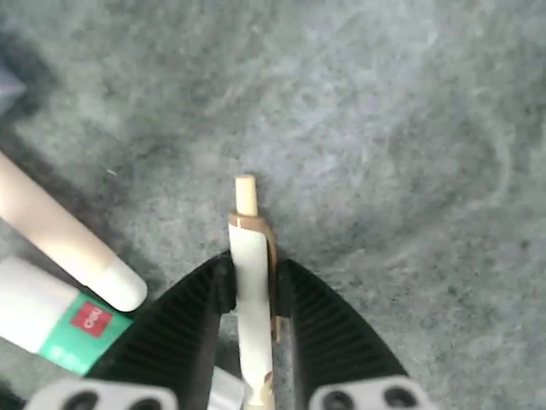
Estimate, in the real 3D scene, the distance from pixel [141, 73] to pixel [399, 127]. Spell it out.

seven centimetres

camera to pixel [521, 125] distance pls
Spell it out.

eleven centimetres

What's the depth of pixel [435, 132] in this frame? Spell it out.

eleven centimetres

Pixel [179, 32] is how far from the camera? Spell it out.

ten centimetres

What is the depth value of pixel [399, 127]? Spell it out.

eleven centimetres

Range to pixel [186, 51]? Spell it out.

ten centimetres

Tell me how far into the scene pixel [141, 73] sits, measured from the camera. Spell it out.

ten centimetres

